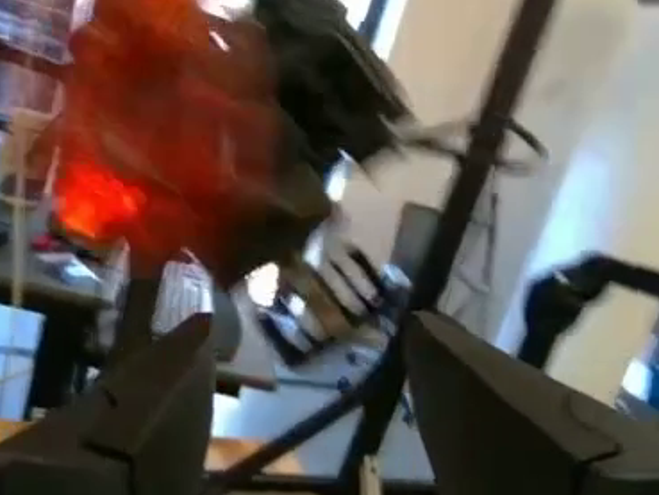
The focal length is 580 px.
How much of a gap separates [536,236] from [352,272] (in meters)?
3.31

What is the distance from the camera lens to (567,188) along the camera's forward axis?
328.6 cm

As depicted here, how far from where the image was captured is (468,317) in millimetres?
3585

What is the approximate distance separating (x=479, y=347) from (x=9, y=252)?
107.7 cm

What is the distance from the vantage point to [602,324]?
3.16m

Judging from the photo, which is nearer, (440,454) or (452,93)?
(440,454)

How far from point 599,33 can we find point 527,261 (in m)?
1.23

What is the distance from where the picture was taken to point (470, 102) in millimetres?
3665

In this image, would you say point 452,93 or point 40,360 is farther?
point 452,93

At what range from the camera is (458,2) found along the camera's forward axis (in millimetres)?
3481

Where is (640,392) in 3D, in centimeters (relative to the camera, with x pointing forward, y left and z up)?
(354.0, -172.0, -81.2)

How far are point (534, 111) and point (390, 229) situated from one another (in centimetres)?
105.0

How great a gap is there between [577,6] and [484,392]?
11.435 ft

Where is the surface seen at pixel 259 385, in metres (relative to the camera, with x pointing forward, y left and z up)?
(1.062, 0.131, -0.253)

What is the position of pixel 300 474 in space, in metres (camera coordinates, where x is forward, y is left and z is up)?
(0.901, 0.047, -0.350)

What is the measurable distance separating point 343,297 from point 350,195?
3.50 metres

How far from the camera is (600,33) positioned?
3.11m

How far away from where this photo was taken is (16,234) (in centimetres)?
103.8

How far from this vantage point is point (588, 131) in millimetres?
3211

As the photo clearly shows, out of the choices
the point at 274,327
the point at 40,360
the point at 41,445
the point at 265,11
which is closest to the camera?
the point at 41,445

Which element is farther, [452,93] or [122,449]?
[452,93]

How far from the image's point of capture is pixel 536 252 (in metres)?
3.38

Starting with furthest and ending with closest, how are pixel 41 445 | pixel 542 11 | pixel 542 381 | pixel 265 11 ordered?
pixel 542 11
pixel 265 11
pixel 542 381
pixel 41 445
